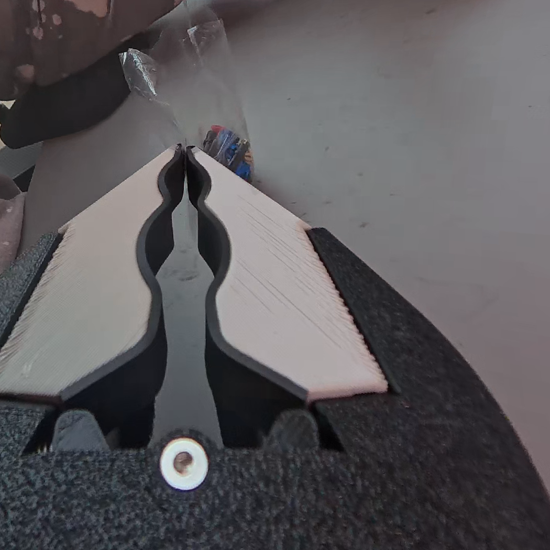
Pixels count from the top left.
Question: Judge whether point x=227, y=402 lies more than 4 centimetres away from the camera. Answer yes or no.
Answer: Yes.

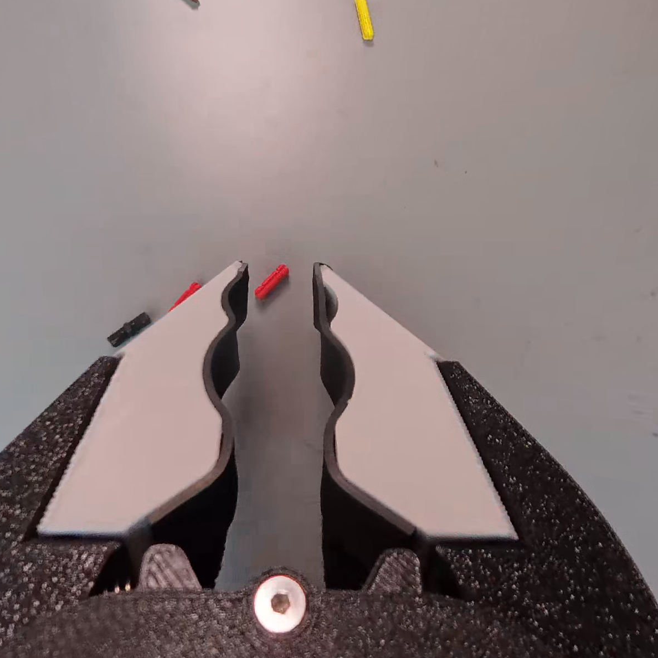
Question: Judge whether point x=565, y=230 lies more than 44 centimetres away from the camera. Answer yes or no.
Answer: No.

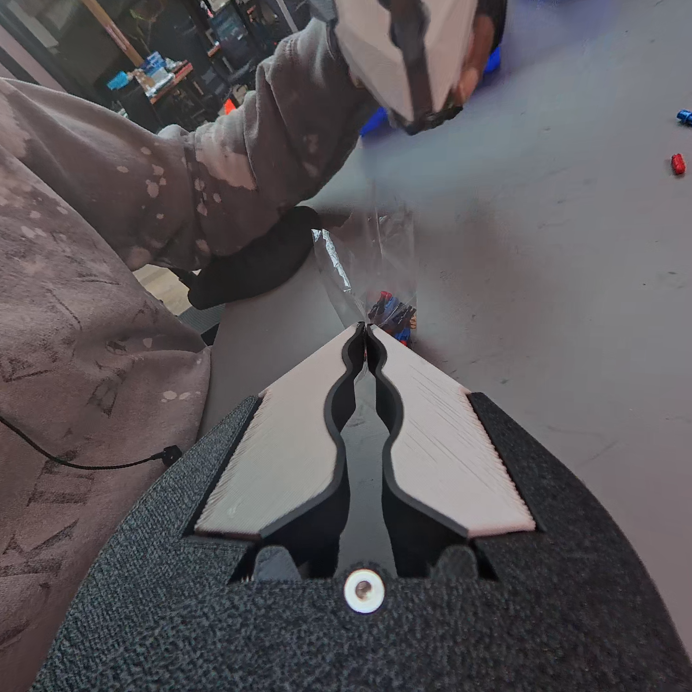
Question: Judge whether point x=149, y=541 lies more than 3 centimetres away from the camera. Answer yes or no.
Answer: Yes.

